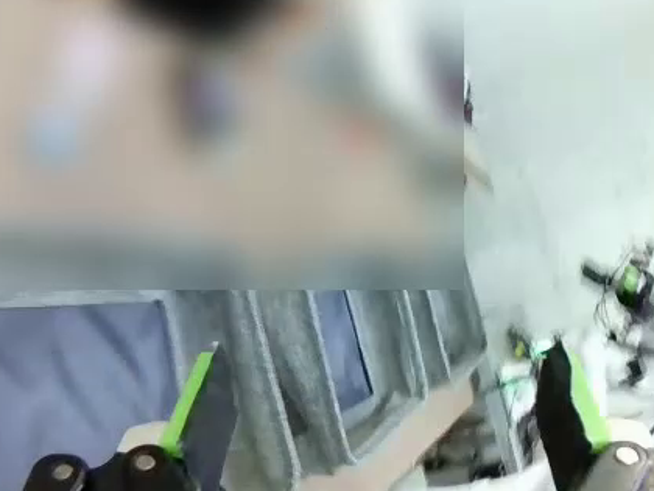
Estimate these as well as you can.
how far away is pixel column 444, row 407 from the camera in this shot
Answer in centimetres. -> From the lens, pixel column 444, row 407 is about 99.5cm away.
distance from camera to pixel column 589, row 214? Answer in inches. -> From the viewpoint of this photo, pixel column 589, row 214 is 127.3in away.
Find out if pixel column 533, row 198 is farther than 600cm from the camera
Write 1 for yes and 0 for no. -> 0
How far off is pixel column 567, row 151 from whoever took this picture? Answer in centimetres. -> Pixel column 567, row 151 lies at roughly 331.4cm from the camera.
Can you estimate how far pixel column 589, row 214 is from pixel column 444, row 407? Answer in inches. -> The distance separating pixel column 444, row 407 and pixel column 589, row 214 is roughly 105.8in.
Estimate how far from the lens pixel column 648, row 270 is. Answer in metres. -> Measured from the camera, pixel column 648, row 270 is 0.844m away.
